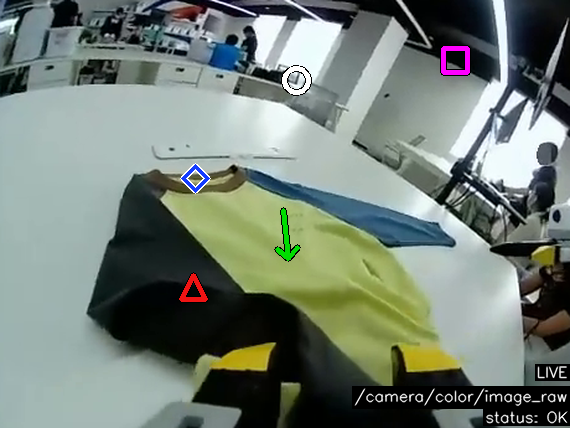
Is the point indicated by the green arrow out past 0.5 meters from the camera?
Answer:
no
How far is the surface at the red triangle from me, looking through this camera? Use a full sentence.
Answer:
The scene depth at the surface at the red triangle is 0.16 meters.
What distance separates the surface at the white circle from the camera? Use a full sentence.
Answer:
By my estimate, the surface at the white circle is 4.11 meters from the camera.
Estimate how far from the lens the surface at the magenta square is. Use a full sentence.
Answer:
Along the camera's viewing axis, the surface at the magenta square is 3.49 meters out.
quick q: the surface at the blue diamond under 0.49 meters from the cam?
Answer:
yes
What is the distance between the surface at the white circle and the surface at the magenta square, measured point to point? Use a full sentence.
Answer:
Going straight from the surface at the white circle to the surface at the magenta square covers 3.01 meters.
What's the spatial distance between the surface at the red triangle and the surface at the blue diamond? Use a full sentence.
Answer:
distance from the surface at the red triangle to the surface at the blue diamond is roughly 0.21 meters
